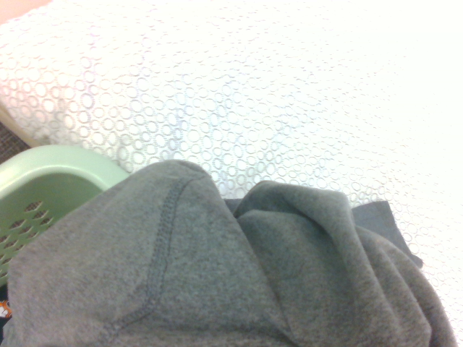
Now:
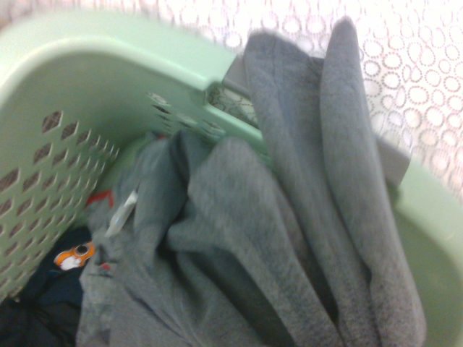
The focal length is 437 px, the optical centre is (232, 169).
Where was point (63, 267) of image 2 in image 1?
out of view
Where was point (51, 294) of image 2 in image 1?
out of view
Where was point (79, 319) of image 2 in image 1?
out of view
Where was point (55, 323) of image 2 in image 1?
out of view
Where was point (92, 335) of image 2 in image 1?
out of view
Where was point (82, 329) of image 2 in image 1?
out of view
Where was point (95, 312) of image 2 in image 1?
out of view
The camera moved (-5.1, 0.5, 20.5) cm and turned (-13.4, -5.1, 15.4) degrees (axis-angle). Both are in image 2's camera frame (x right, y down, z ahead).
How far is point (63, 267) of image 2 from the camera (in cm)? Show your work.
Match in image 1: out of view, so can't triangulate
Estimated depth ≈ 66.8 cm
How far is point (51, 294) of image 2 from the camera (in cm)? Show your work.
Match in image 1: out of view, so can't triangulate
Estimated depth ≈ 65.3 cm
